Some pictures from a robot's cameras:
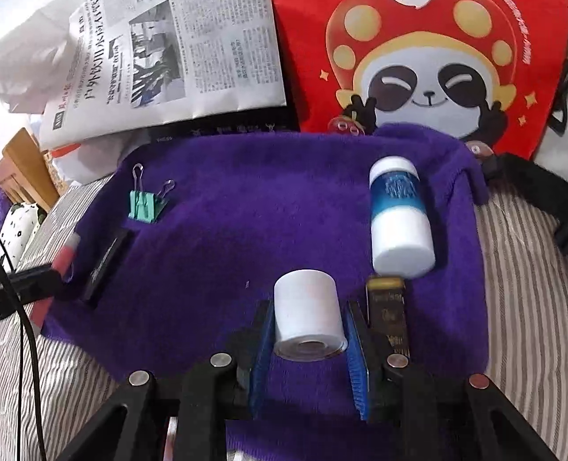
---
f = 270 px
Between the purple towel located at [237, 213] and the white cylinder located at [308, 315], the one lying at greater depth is the purple towel.
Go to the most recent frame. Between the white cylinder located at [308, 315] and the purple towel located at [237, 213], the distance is 13 centimeters.
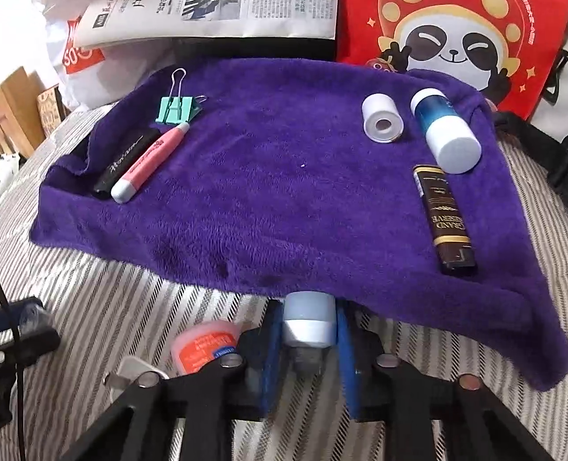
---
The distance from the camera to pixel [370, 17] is 19 centimeters.
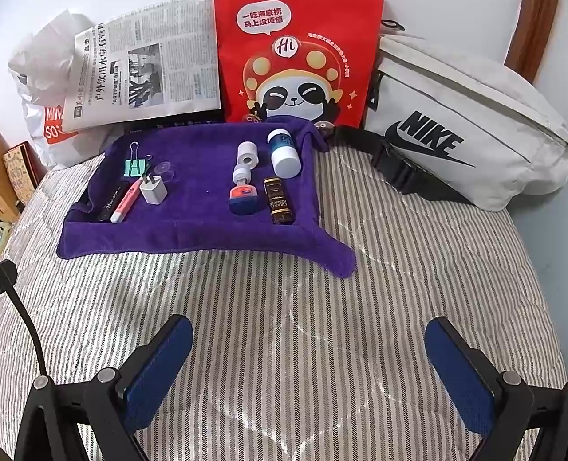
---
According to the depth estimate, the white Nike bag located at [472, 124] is 27 centimeters from the camera.
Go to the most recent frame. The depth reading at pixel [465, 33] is 33 centimeters.
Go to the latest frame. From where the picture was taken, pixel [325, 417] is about 19 centimeters away.
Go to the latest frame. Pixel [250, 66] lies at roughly 35 centimeters from the camera.
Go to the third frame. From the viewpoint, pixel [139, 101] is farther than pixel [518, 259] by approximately 8 centimeters.
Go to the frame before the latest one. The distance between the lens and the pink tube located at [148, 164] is 18 centimeters.
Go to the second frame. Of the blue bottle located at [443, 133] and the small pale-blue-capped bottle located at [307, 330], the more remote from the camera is the blue bottle.
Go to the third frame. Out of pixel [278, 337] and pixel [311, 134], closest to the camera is pixel [278, 337].
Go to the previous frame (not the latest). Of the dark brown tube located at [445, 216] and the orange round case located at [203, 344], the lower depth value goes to the orange round case.
